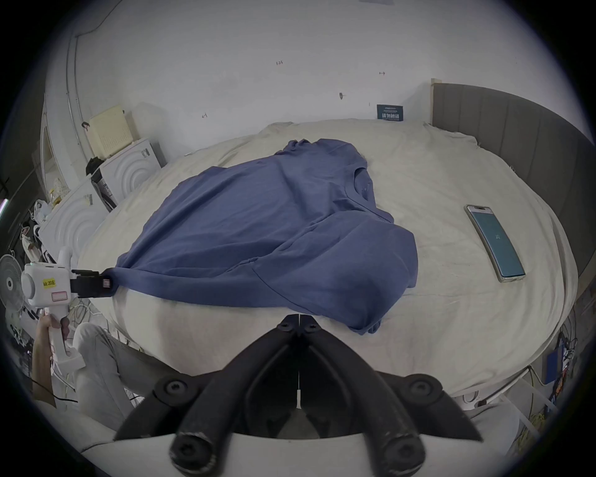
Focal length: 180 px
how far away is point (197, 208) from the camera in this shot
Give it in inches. Around 15.0in
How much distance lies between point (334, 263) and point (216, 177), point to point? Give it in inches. Around 18.2in
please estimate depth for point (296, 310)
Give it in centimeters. Around 17.4cm
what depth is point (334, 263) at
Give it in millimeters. Around 172mm
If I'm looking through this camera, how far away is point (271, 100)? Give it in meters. Around 0.902m
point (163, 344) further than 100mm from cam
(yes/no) Yes
